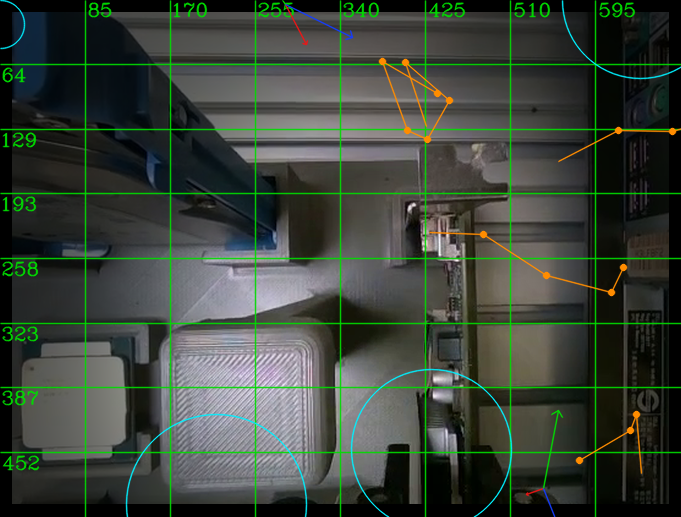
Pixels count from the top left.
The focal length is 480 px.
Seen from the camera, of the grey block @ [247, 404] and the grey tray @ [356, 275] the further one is the grey tray.
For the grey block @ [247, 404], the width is 2.9 centimeters.
